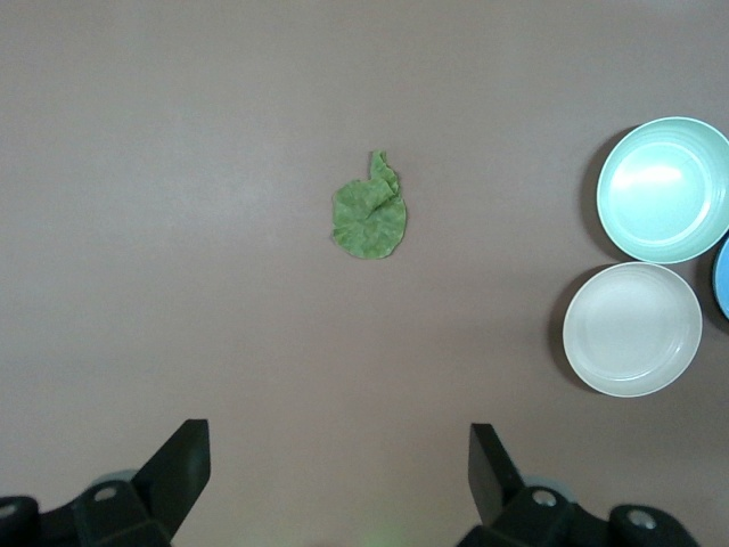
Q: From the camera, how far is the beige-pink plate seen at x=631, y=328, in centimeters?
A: 64.1 centimeters
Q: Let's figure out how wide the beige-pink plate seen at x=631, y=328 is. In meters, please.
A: 0.193 meters
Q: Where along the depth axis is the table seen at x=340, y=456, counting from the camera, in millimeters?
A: 678 millimeters
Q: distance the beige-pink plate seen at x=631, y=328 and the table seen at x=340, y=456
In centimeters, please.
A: 47.5 centimeters
